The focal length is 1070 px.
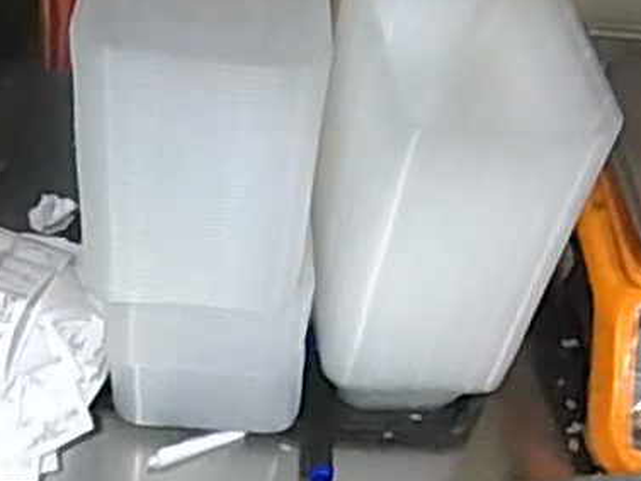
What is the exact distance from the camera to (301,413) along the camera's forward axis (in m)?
0.674

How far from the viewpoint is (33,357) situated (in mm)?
621

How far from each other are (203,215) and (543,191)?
177 mm

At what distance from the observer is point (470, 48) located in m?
0.630

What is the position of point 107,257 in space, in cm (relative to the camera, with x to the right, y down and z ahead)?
(-11.2, 0.9, 55.3)

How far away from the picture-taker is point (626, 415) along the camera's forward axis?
66.5 centimetres

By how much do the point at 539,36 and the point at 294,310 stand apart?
20.0 cm

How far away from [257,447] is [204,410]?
0.049 meters

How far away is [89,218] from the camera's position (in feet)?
1.787

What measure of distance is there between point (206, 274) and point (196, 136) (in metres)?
0.085

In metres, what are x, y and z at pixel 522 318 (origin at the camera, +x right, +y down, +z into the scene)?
(0.118, 0.047, 0.633)

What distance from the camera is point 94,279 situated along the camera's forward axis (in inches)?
22.10

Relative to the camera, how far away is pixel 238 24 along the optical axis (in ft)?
1.683

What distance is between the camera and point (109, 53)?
483 mm

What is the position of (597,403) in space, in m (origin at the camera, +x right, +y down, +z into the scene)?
(0.174, 0.104, 0.682)

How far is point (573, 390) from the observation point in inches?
29.15
